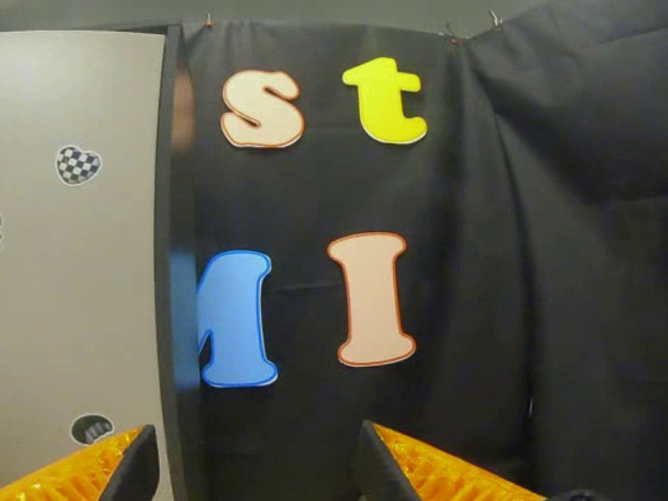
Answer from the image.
- What's the camera's distance to pixel x=155, y=123?
[a] 0.282m [b] 0.624m [c] 0.419m [d] 0.928m
- a
- How far does pixel x=265, y=89 sit from pixel x=122, y=202?
[a] 0.738m [b] 0.369m [c] 0.184m
- a
- How far does the camera sit from pixel x=307, y=133?
[a] 0.884m [b] 0.312m [c] 0.186m [d] 0.525m
- a
- Ranking pixel x=165, y=188 and pixel x=265, y=89 by distance from the camera, which comes out farther?
[a] pixel x=265, y=89 [b] pixel x=165, y=188
- a
